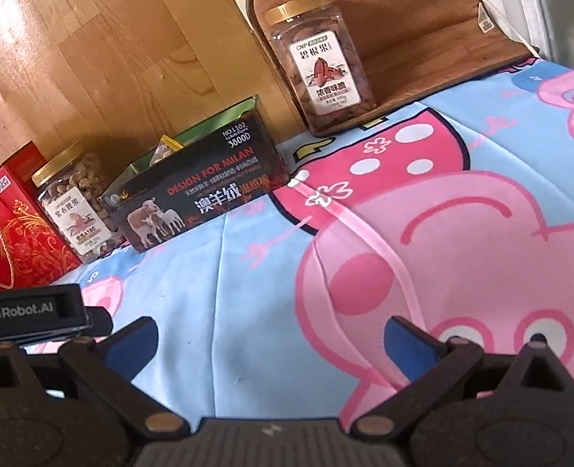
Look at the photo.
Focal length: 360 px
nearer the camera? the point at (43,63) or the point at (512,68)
the point at (512,68)
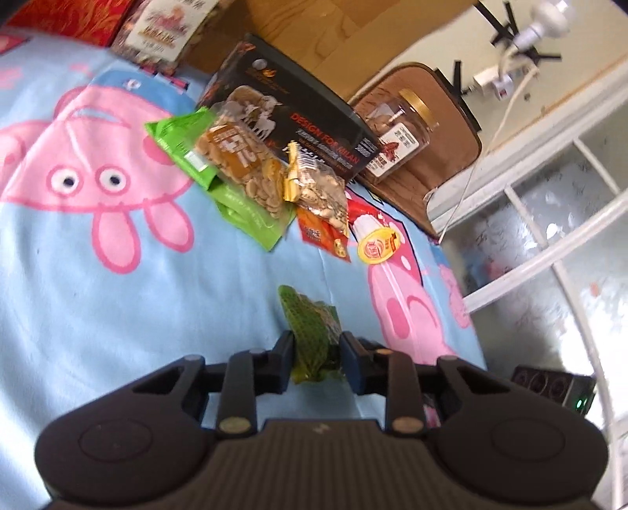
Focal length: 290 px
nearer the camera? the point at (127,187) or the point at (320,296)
the point at (127,187)
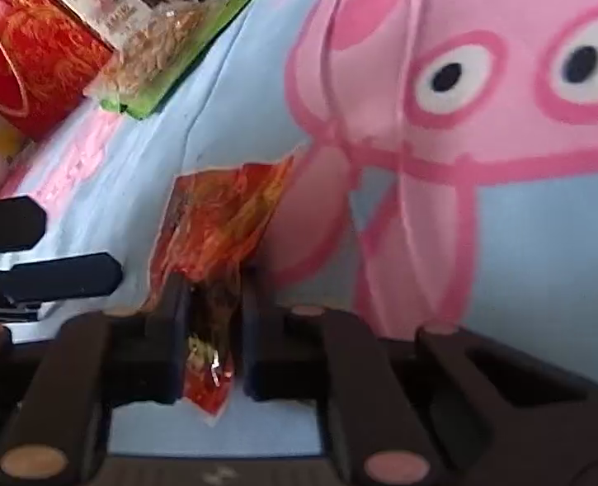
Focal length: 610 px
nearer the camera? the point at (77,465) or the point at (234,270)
the point at (77,465)
